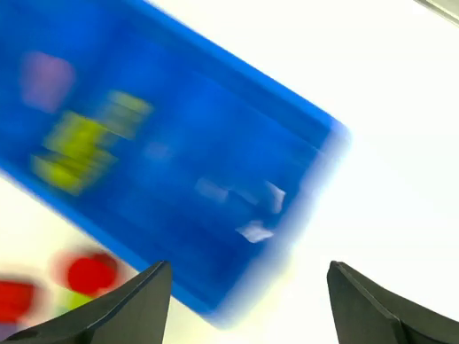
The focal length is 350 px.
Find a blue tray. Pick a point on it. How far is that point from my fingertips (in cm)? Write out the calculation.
Where the fingertips would meet: at (248, 267), depth ≈ 14.9 cm
Blue tray: at (171, 150), depth ≈ 37.3 cm
Ahead = object depth - fingertip depth = 37.3 - 14.9 = 22.4 cm
Right of the fingertips ≈ -8.7 cm
Down from the fingertips ≈ -9.3 cm
Distance = sqrt(ahead^2 + right^2 + down^2) = sqrt(22.4^2 + (-8.7)^2 + (-9.3)^2) = 25.8 cm
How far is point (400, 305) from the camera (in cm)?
9.3
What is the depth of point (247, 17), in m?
0.374
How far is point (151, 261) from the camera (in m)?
0.304
